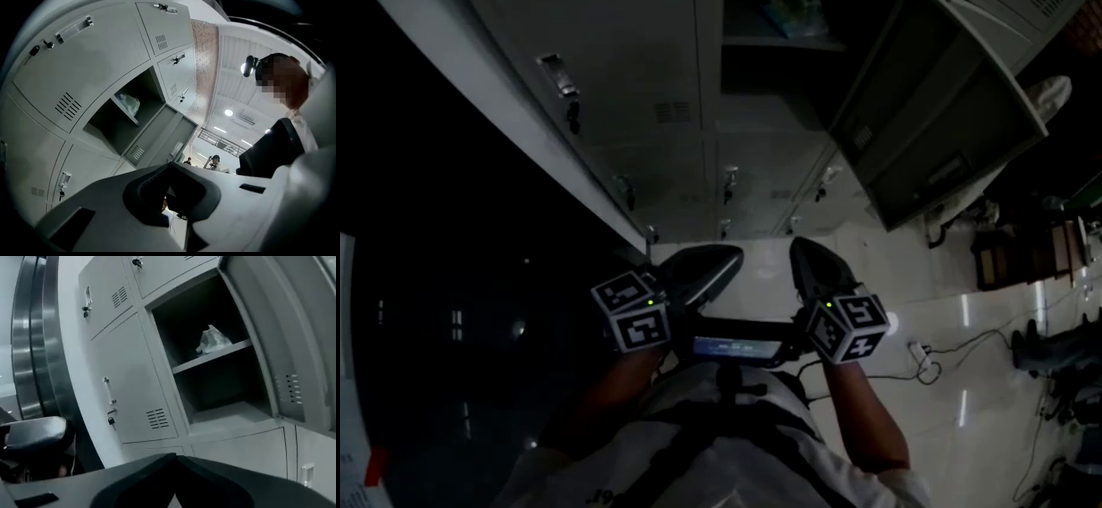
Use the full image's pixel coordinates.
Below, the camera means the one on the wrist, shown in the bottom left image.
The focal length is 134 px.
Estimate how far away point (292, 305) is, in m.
0.150
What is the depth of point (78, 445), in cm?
39.3
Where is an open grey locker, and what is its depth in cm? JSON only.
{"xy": [208, 372], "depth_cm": 74.6}
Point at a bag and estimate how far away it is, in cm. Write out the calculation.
Location: (213, 339)
Edge pixels: (202, 353), (221, 332)
Apparent size = √((221 - 202)² + (353 - 332)²) = 28 px
Real size ≈ 8.8 cm
Depth = focal length · real size / apparent size = 134 · 8.8 / 28 = 42.1 cm
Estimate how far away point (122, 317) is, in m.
0.420
